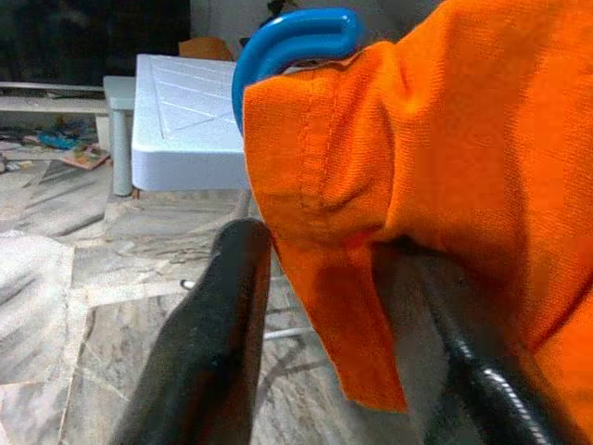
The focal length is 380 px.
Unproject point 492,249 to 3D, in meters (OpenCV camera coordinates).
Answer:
(0.042, 0.006, 0.081)

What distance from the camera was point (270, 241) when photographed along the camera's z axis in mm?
92

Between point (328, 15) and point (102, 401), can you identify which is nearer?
point (328, 15)

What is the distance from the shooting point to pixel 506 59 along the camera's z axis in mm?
75

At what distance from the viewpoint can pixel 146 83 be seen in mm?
624

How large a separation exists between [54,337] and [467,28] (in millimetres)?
1164

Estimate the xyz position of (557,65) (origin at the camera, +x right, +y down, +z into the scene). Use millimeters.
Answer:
(50, -31, 72)

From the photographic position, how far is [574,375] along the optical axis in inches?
2.94

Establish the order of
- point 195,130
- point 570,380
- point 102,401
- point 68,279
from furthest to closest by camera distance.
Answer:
point 68,279 → point 102,401 → point 195,130 → point 570,380

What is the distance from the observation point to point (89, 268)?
1196 millimetres

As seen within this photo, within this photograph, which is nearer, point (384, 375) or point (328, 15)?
point (328, 15)

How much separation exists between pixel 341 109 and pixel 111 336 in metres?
1.096

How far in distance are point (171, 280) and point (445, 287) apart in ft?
4.033

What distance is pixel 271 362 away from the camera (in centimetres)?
100.2

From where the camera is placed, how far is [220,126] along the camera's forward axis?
45.9cm

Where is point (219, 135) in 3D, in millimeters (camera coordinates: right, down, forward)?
(-91, -99, 428)

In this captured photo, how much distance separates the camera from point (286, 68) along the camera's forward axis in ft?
0.291

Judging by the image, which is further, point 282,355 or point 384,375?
point 282,355

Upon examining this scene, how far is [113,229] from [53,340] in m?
0.515

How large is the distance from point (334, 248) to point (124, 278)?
1231 millimetres

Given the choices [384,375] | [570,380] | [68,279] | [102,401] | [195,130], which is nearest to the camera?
[570,380]

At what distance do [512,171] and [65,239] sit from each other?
4.889 ft

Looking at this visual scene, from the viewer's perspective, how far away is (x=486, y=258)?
0.082 metres
